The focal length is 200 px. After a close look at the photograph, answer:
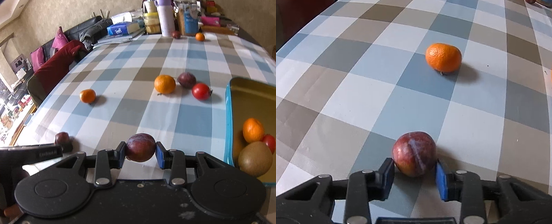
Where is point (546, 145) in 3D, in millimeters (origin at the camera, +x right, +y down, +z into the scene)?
(150, 38, 187)

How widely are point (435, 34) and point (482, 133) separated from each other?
17.7 centimetres

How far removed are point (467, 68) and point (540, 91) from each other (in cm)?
11.1

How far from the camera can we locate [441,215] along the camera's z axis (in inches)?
5.85

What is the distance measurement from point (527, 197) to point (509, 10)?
43.7 cm

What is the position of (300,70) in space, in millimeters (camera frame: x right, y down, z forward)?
(-160, -60, 242)

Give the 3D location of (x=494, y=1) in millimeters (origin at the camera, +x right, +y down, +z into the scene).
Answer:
(192, -267, 396)

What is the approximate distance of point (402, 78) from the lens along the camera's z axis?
23.4 cm

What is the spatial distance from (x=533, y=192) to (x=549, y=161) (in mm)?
138

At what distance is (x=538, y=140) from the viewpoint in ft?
0.627

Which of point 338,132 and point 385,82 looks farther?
point 385,82

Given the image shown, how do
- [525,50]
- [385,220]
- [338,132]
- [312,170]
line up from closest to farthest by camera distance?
[385,220], [312,170], [338,132], [525,50]

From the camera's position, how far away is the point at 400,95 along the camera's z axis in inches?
8.64

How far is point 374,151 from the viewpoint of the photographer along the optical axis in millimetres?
181

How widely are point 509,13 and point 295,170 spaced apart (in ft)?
1.557

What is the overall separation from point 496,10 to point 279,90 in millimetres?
432

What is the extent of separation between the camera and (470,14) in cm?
34.2

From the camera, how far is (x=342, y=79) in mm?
231

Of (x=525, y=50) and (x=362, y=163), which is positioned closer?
(x=362, y=163)

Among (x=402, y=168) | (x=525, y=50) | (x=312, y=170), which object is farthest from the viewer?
(x=525, y=50)

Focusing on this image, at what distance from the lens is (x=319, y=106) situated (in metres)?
0.208

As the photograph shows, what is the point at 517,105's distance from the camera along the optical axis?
218mm

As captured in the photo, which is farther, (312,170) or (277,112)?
(277,112)
